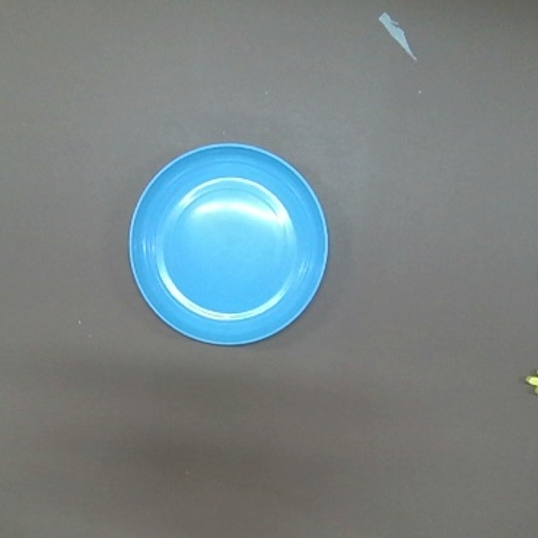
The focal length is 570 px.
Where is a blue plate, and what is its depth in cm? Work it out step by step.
Location: (228, 241)
Edge pixels: (158, 173), (298, 314)
Size in pixels = √((298 − 158)² + (314 − 173)²) = 199 px
Actual size ≈ 19.6 cm
Depth = focal length × actual size ÷ size in pixels = 570 × 19.6 ÷ 199 = 56.1 cm
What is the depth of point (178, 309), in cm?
58.1
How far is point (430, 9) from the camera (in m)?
0.534
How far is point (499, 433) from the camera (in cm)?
60.2
